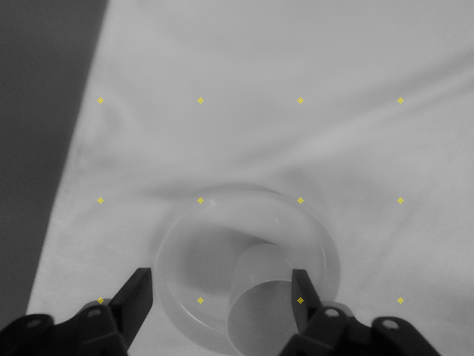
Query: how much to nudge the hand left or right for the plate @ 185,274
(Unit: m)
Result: left 0.045 m
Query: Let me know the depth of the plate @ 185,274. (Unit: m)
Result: about 0.296 m
